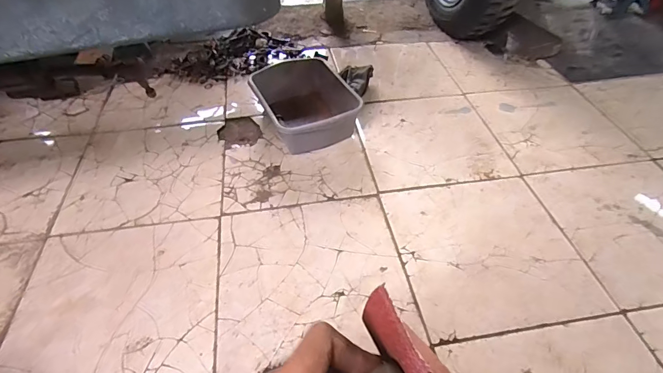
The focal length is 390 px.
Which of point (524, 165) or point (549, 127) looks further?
point (549, 127)

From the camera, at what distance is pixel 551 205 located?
98.2 centimetres

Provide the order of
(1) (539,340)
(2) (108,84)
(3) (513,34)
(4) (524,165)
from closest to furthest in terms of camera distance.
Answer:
(1) (539,340) < (4) (524,165) < (2) (108,84) < (3) (513,34)

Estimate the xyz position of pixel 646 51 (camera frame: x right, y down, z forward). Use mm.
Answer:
(1196, -513, 1484)

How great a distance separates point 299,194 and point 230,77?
612 millimetres

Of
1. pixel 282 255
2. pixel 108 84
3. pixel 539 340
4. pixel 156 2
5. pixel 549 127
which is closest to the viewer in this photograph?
pixel 156 2

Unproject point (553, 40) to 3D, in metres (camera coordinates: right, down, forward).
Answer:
(0.825, -0.544, 1.452)

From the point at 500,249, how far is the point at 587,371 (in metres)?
0.275

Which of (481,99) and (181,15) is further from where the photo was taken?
(481,99)

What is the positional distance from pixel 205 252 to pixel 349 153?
1.564 ft

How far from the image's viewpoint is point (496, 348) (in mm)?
743

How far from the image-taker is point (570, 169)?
1078 millimetres

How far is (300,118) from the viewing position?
4.213 feet

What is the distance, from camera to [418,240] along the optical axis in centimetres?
91.0

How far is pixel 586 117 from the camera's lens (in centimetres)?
123.9

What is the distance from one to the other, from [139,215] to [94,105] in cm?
58.5

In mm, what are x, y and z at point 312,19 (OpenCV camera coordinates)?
(-86, -737, 1726)

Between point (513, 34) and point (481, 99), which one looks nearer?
point (481, 99)

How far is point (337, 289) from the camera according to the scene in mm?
827

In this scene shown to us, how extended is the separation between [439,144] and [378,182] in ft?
0.801

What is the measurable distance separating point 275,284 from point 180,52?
1.124 metres

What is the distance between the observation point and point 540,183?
1.035 meters

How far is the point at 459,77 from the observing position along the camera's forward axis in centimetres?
139.6
